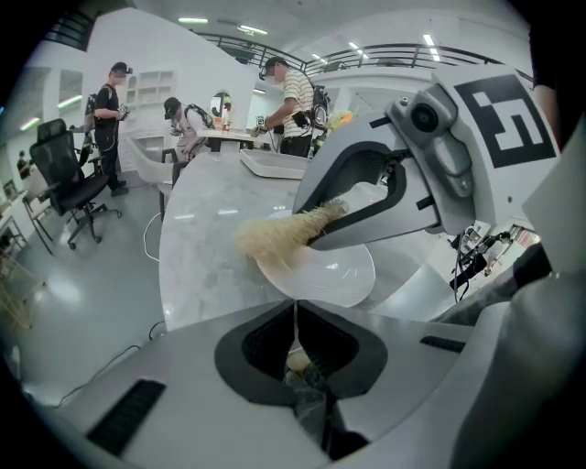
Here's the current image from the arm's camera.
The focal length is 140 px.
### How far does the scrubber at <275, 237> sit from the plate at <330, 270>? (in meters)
Around 0.086m.

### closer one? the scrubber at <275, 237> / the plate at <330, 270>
The scrubber, it seems.

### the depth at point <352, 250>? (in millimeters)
The depth is 179mm.

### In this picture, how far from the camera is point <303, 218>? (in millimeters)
That's 105mm.

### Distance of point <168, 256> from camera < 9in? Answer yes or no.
Yes.

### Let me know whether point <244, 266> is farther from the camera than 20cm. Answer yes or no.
No.

